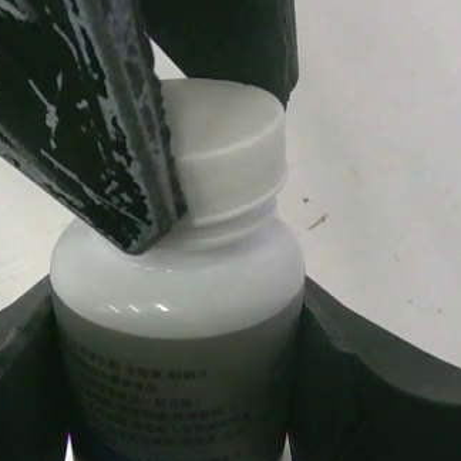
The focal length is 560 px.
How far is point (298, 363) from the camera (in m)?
0.115
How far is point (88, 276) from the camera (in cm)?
9.8
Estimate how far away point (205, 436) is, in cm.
10.3
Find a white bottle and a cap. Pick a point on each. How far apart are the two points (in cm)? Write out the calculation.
White bottle: pixel (178, 332), depth: about 9.3 cm
Cap: pixel (226, 125), depth: about 9.3 cm
Offset across the image: about 3.5 cm
Depth offset = 9.3 - 9.3 = 0.0 cm
Straight-line distance = sqrt(offset across the image^2 + depth offset^2) = sqrt(3.5^2 + 0.0^2) = 3.5 cm
